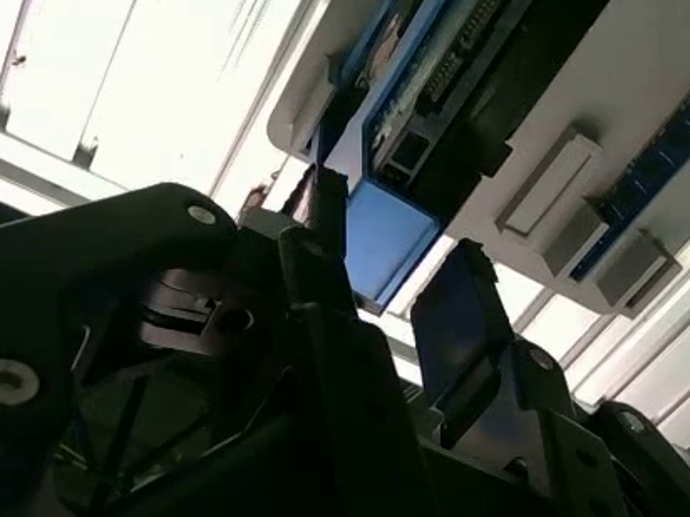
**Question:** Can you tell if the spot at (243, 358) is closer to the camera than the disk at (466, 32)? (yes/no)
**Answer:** Yes

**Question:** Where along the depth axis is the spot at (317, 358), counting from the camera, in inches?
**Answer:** 3.4 inches

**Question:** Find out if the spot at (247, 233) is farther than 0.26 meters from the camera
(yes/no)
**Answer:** No

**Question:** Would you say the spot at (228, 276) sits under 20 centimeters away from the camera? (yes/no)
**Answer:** Yes

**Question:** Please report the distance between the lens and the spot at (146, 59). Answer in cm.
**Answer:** 29.1 centimeters

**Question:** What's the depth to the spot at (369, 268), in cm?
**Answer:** 15.9 centimeters

